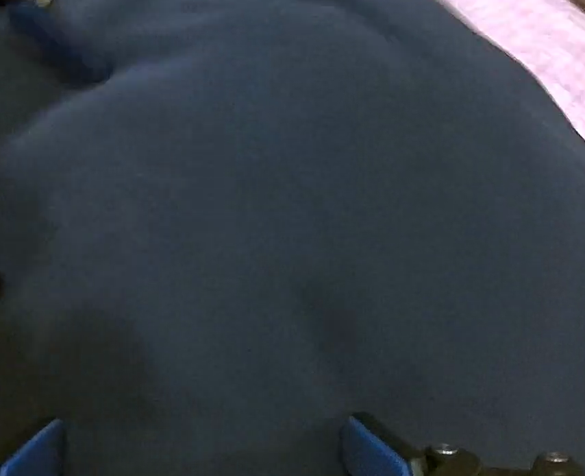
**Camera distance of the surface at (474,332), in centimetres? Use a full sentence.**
The z-distance from the camera to the surface at (474,332) is 17cm.

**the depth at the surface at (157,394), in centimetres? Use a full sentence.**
Seen from the camera, the surface at (157,394) lies at a depth of 14cm.

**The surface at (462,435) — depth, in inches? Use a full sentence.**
Measured from the camera, the surface at (462,435) is 6in away.

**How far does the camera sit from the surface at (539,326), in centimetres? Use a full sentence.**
The camera sees the surface at (539,326) at a depth of 18cm.

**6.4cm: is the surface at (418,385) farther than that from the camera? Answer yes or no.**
Yes.

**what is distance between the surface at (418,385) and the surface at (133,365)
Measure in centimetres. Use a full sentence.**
The 3D distance between the surface at (418,385) and the surface at (133,365) comes to 9cm.

